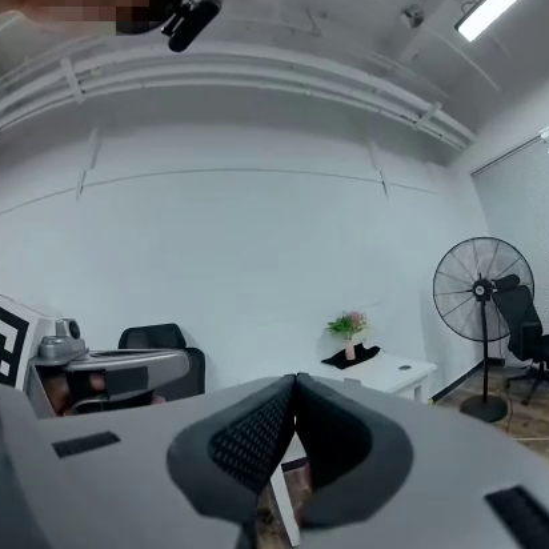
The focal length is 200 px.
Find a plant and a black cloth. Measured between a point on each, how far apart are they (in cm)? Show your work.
Plant: pixel (348, 325), depth ≈ 120.0 cm
Black cloth: pixel (340, 360), depth ≈ 116.6 cm
Gap in the image plane ≈ 21.7 cm
Depth gap = 120.0 − 116.6 = 3.4 cm
Total distance = √(gap in the image plane² + depth gap²) = √(21.7² + 3.4²) = 22.0 cm
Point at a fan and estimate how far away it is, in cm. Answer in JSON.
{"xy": [484, 265], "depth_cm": 116.5}
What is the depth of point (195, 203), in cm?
116.1
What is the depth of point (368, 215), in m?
1.571
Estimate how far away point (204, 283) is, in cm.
110.8
